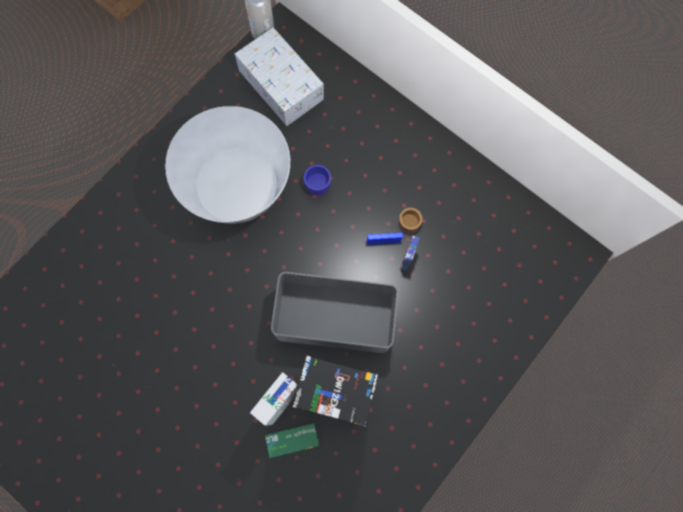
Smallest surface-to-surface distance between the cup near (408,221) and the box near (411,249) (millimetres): 30
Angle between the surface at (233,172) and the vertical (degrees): 90
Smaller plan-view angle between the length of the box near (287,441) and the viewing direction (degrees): 73
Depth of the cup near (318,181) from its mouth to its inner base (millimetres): 35
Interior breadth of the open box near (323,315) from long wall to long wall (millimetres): 117
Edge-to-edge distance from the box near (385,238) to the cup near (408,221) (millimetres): 14
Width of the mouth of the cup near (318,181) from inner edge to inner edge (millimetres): 50
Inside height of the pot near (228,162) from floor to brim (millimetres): 116
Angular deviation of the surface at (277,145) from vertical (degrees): 16
